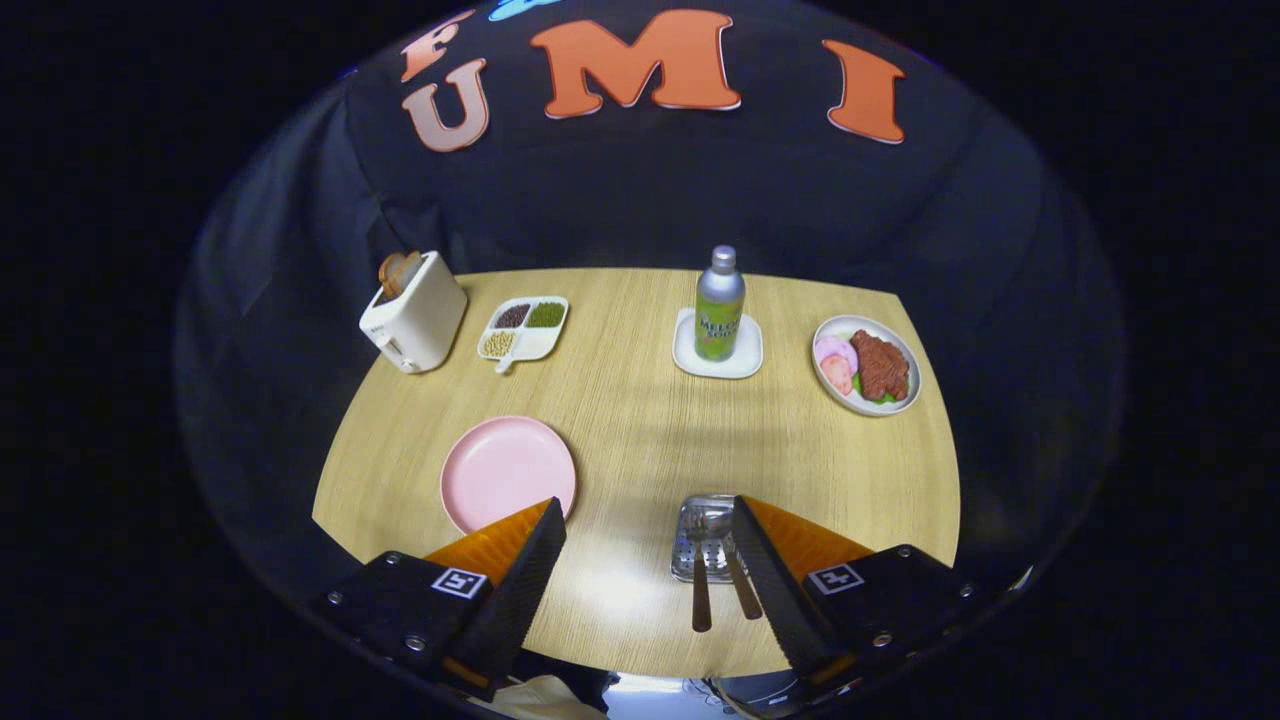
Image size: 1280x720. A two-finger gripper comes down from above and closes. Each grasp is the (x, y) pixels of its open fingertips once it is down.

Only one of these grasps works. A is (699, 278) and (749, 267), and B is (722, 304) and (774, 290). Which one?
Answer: A

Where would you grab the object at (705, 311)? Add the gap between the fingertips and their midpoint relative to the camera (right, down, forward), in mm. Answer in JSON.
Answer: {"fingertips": [[694, 272], [750, 276]], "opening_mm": 63, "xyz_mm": [84, -128, 346]}

